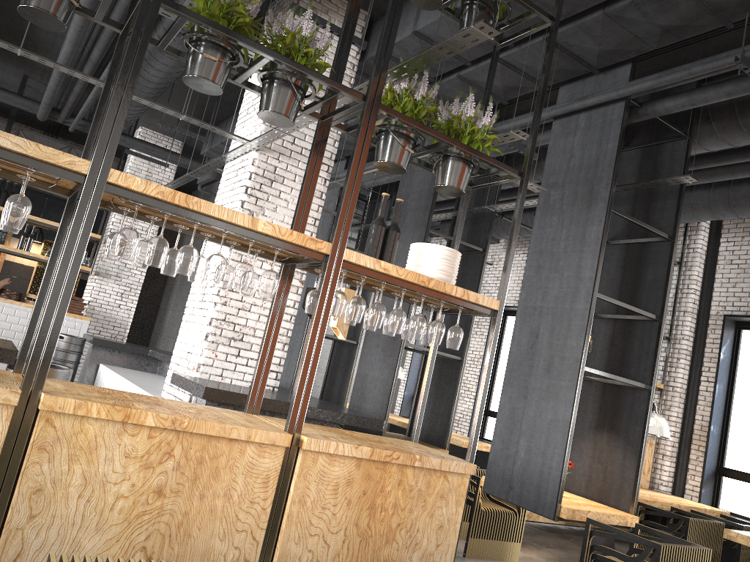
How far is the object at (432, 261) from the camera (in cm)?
416.5
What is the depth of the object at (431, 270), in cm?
415.7
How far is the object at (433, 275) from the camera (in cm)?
415.0
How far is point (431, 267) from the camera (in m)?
4.138
